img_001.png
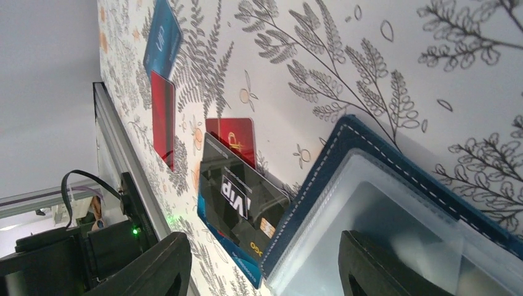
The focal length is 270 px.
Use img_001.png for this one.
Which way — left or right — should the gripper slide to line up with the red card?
left
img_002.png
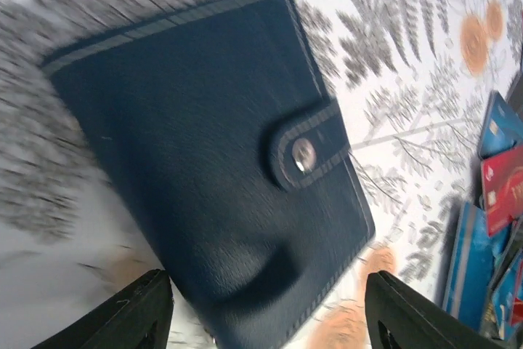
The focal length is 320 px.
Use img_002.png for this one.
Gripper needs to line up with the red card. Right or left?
right
